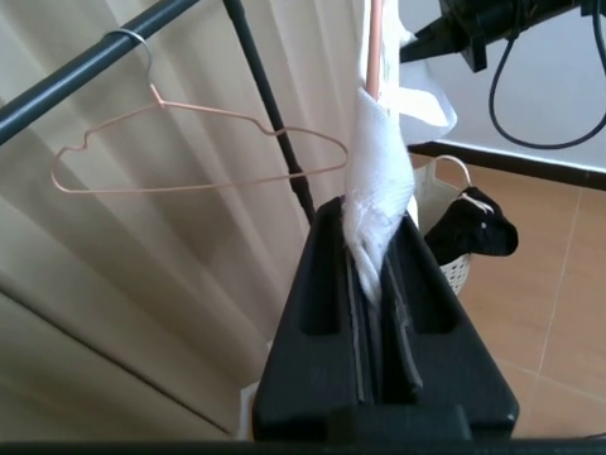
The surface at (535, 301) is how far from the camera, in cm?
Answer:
That's 139.5 cm.
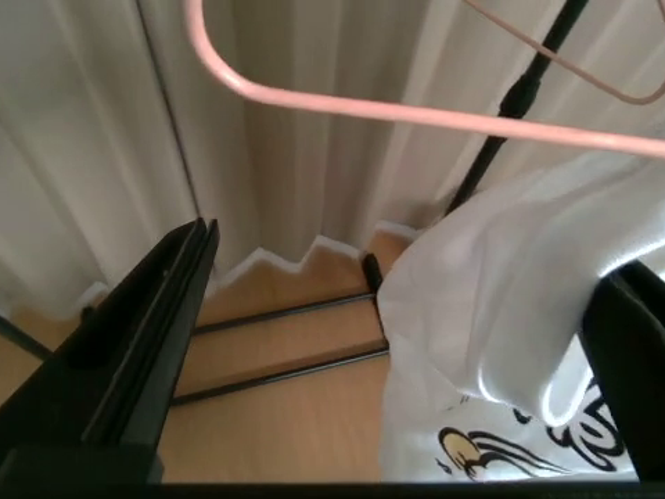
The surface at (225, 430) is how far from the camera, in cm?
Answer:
That's 110.6 cm.
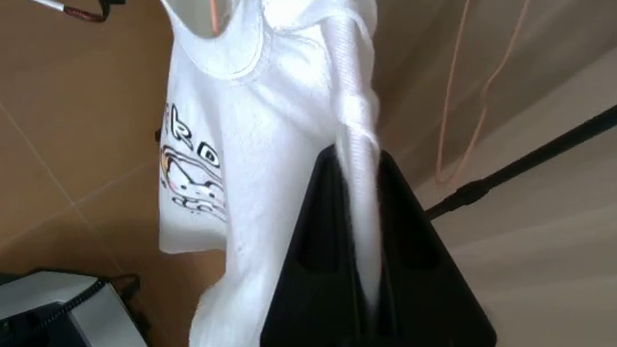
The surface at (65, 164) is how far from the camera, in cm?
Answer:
That's 117.7 cm.
